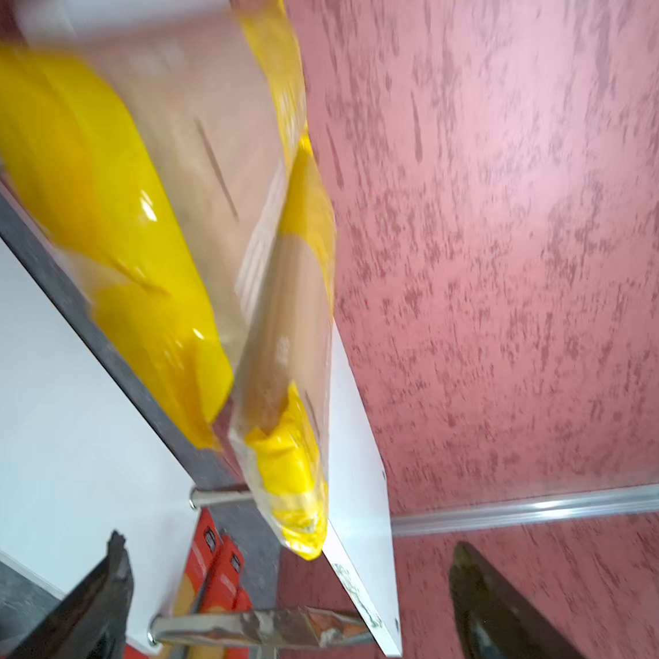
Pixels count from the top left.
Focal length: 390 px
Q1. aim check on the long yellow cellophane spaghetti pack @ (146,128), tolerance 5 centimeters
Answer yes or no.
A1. No

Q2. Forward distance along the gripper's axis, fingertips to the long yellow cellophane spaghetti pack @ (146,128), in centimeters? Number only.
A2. 2.8

